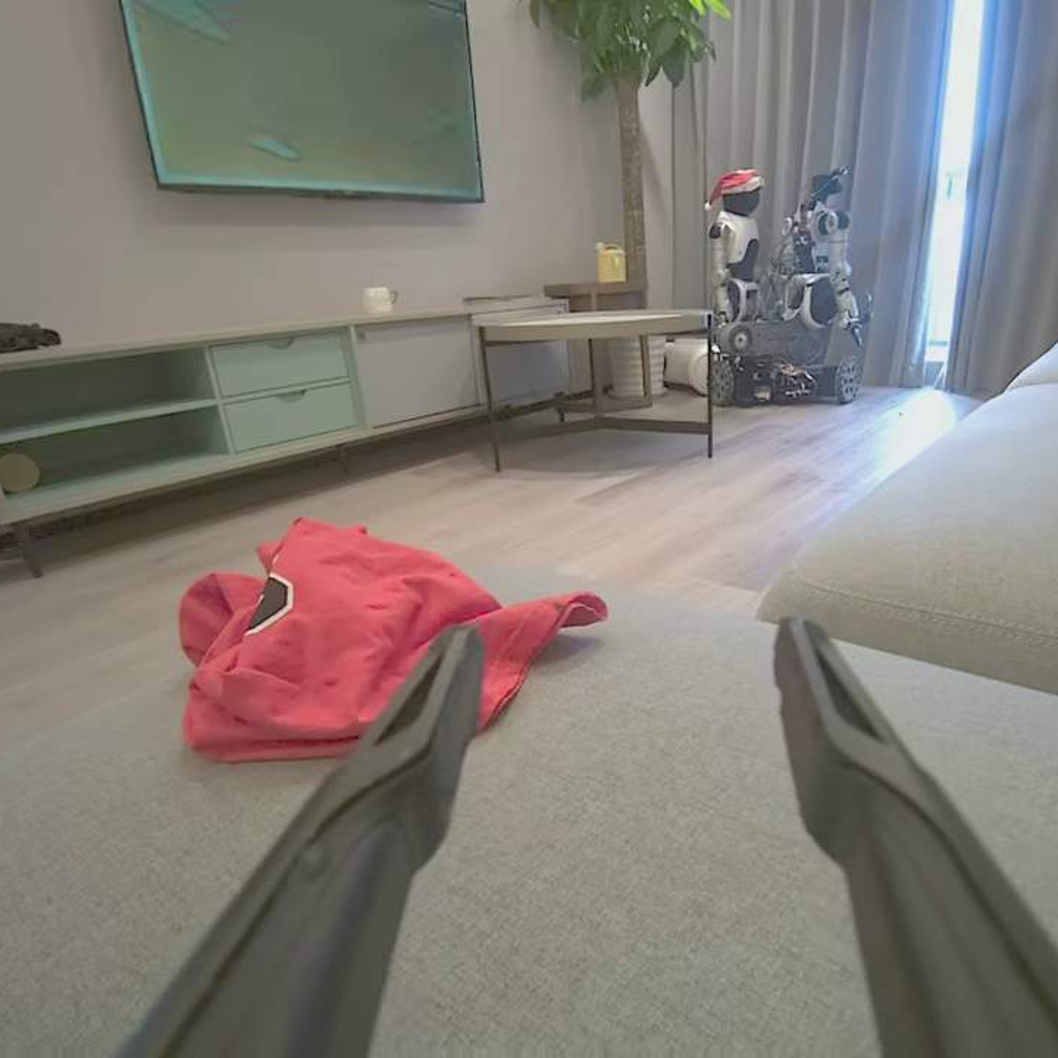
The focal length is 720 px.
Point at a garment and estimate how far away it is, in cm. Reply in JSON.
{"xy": [338, 634], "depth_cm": 36.7}
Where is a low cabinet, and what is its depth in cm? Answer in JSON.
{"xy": [191, 397], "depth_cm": 195.5}
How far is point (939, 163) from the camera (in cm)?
320.7
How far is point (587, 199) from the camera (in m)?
3.40
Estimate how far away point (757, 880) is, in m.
0.26
